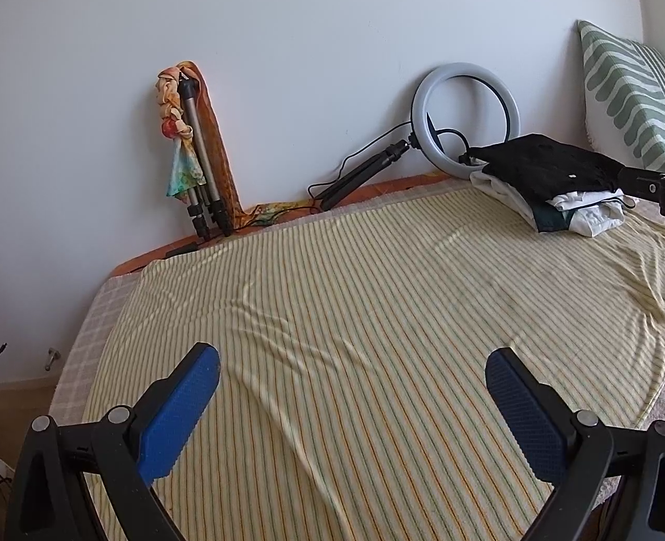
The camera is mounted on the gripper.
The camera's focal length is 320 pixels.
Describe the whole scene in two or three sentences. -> A large flat surface covered with a pale striped cloth stands against a plain light wall. Along the back are a tripod with a colorful scarf, a ring light on a black stand, a pile of dark and white fabric, and a patterned pillow. Two gripper fingers with blue pads reach in from the bottom of the view.
Would point <533, 330> be more than 40 cm from the camera in this shot? Reply YES or NO. -> NO.
Of point <522, 193> and point <544, 61>, which is a longer way from the camera? -> Point <544, 61>.
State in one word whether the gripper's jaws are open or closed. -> Open
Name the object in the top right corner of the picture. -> A green and white patterned pillow
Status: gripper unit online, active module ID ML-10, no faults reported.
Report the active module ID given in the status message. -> ML-10
